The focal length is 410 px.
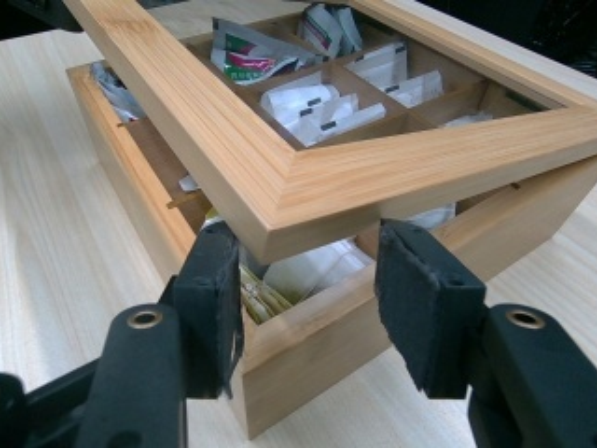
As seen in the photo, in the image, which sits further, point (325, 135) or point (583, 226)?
point (583, 226)

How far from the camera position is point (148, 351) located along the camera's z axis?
2.31 inches

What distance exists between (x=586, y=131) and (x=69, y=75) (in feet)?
0.926

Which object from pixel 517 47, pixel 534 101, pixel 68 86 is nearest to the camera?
pixel 534 101

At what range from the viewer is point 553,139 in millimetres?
180

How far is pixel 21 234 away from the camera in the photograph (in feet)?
0.810

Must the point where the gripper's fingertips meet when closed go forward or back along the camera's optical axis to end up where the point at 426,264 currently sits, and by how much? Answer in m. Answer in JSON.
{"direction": "back", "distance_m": 0.036}

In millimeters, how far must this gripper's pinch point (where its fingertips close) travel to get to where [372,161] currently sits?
33

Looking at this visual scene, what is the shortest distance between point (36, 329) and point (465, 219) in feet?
0.718

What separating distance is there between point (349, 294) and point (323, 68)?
172 mm

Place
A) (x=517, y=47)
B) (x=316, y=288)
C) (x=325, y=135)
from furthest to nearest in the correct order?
(x=517, y=47), (x=325, y=135), (x=316, y=288)

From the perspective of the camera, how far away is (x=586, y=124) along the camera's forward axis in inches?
7.92

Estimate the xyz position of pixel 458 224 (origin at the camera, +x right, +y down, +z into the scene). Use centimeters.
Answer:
(6.6, 0.0, 17.2)

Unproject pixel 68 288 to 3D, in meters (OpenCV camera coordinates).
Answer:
(-0.132, 0.037, 0.223)

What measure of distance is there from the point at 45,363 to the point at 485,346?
0.679ft

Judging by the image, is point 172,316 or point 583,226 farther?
point 583,226

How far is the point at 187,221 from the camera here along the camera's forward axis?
0.573 ft

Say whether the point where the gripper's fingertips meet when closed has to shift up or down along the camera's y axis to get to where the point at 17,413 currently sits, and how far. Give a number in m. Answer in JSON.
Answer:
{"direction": "down", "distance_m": 0.018}

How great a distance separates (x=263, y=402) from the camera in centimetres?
15.2

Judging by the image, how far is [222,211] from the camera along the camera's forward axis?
97mm

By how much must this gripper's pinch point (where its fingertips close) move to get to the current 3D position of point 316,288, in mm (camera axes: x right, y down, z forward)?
(6, 19, 62)

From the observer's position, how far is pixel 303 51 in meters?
0.260

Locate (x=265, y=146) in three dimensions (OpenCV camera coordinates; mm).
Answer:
(-9, -21, 109)

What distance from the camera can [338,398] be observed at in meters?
0.194

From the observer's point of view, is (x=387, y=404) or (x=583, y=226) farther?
(x=583, y=226)

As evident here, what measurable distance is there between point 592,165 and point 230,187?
0.662 ft

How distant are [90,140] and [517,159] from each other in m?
0.300
